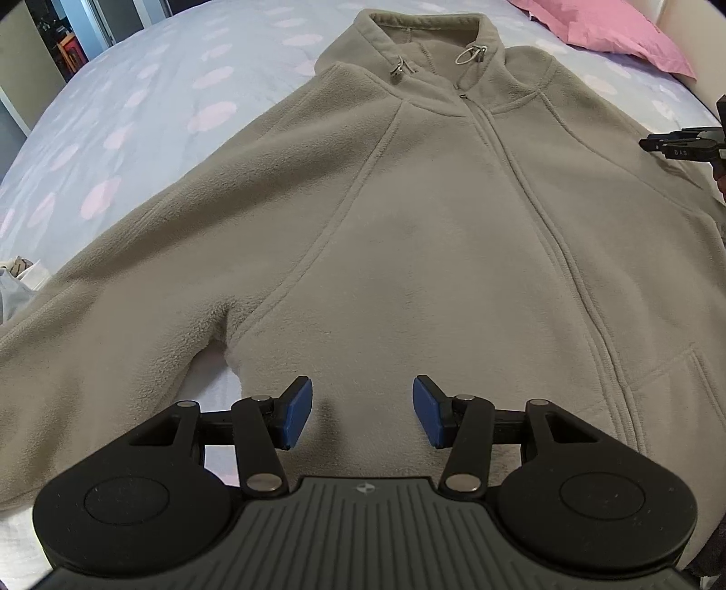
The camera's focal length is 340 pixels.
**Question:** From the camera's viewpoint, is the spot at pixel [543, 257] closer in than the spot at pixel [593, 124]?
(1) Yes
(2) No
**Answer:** (1)

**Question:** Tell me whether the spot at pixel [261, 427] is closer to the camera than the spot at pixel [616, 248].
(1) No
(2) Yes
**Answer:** (2)

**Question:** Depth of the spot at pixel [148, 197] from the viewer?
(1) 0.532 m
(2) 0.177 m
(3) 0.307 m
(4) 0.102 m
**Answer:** (3)

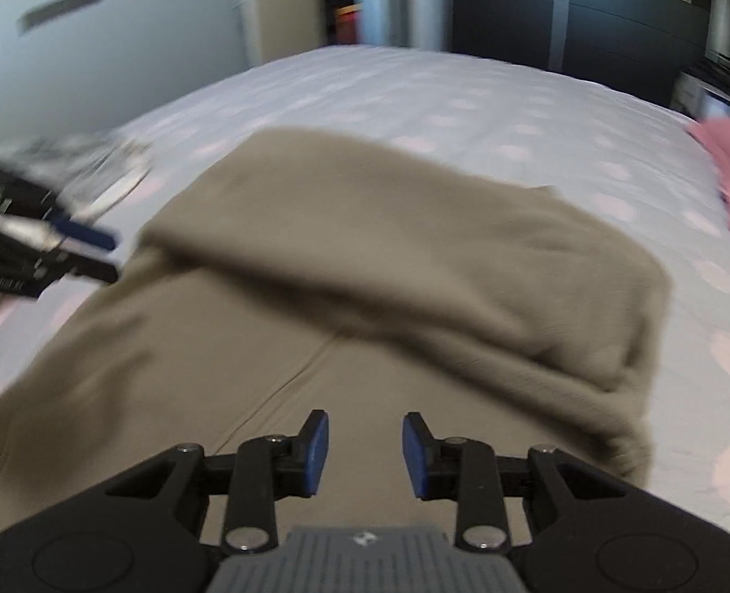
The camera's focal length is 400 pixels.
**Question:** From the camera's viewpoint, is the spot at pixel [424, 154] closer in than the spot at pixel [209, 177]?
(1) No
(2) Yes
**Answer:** (1)

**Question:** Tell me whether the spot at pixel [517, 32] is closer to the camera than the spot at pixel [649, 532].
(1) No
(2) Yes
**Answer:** (1)

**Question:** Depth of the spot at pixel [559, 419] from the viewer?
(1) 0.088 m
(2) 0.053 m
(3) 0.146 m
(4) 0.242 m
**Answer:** (4)

